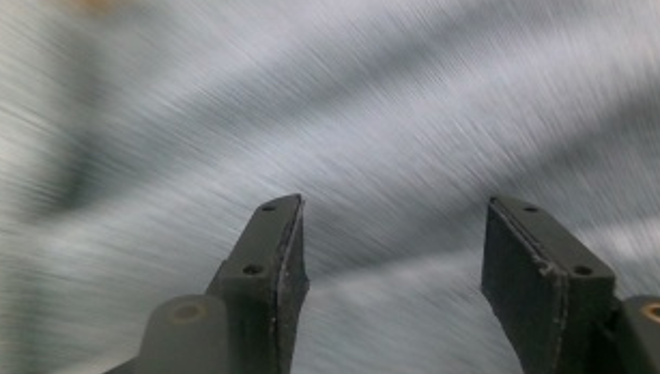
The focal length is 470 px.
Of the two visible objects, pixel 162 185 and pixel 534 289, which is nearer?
pixel 534 289

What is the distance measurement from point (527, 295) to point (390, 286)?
71 mm

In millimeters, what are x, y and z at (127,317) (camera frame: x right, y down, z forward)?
(-65, 42, 153)

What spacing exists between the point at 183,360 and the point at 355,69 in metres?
0.153

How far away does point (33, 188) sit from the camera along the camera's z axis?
0.188 metres

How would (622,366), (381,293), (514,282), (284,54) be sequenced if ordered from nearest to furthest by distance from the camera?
(622,366) < (514,282) < (381,293) < (284,54)

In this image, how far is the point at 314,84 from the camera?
0.191m

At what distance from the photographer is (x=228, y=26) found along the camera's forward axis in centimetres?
21.7

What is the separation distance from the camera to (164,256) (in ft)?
0.534

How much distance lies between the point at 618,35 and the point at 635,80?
23mm

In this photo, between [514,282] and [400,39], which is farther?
[400,39]

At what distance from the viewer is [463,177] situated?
0.161m

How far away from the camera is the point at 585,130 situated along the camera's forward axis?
162mm

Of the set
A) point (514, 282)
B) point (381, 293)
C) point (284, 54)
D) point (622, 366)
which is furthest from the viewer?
point (284, 54)

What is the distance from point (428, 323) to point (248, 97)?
0.374 ft

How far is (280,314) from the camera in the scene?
0.074 meters

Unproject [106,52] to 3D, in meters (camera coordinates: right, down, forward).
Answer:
(-0.103, -0.062, 0.223)

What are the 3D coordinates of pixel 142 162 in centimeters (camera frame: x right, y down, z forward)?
(-7.2, -0.9, 18.6)

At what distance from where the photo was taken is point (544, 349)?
0.071 m

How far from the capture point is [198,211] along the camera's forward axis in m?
0.170

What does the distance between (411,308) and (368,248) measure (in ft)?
0.080

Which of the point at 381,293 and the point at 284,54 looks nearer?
the point at 381,293

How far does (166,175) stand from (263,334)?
123mm
